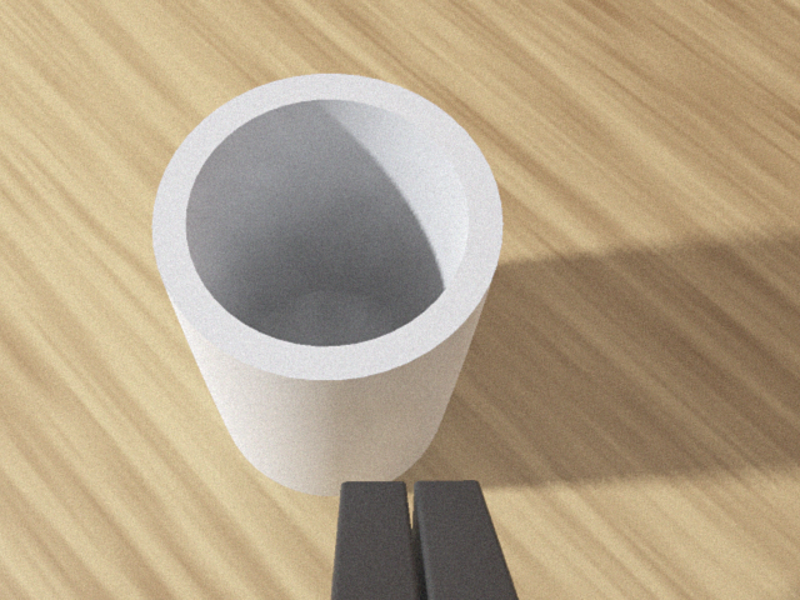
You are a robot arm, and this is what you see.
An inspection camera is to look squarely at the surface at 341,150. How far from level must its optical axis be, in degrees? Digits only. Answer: 0
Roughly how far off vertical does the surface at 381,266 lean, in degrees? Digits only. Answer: 1
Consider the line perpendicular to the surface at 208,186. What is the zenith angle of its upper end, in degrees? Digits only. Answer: 90
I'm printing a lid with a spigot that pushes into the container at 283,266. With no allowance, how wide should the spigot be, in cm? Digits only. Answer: 4.1
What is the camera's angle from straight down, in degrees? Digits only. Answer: 25
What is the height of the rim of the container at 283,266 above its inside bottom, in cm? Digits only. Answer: 6.7
